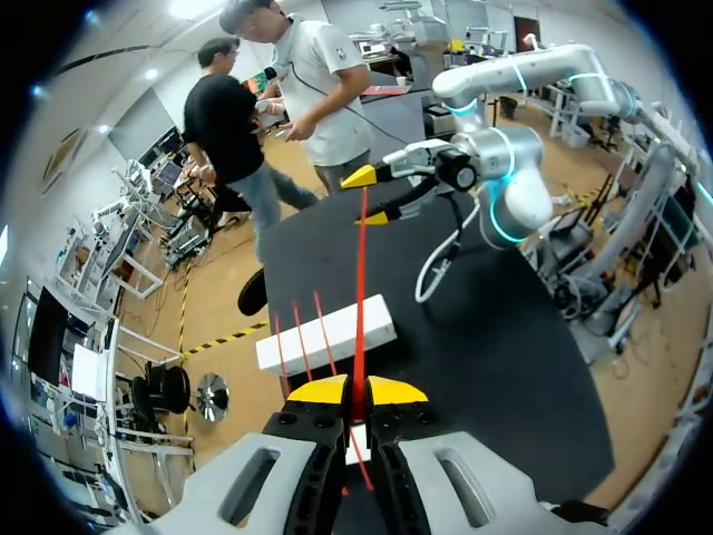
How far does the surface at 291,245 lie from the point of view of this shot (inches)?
28.4 in

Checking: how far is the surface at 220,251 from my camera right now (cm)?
207.6 cm

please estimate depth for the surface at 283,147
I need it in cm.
295.6 cm

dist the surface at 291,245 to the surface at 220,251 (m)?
1.823 m

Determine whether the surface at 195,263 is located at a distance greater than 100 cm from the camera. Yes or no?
yes

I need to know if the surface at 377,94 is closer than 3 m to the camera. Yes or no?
yes

